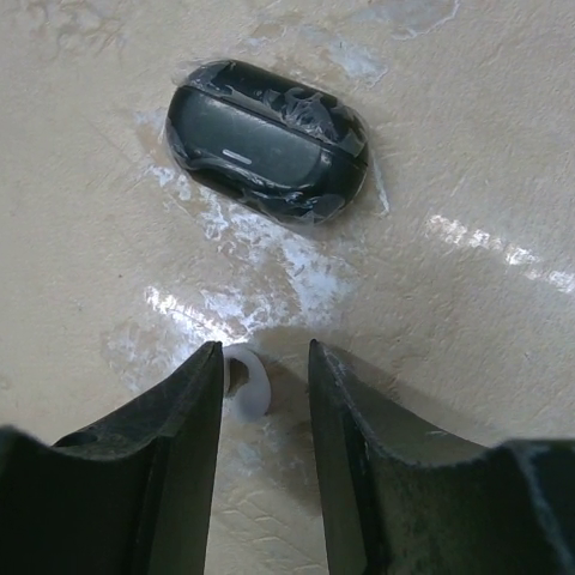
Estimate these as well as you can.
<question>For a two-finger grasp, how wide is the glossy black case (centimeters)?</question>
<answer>4 cm</answer>
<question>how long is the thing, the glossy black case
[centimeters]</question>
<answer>6 cm</answer>
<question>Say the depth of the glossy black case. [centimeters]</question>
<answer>13 cm</answer>
